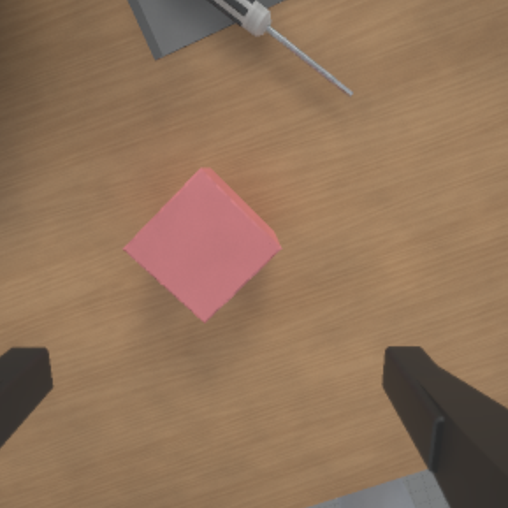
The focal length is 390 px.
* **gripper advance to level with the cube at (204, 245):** 53 mm.
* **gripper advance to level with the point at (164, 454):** 93 mm.
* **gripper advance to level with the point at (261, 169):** 99 mm.
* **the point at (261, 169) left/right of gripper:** Right.
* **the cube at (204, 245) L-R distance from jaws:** Left: 10 mm.
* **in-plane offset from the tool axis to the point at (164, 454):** Left: 42 mm, down: 110 mm.
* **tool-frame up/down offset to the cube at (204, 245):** Up: 23 mm.
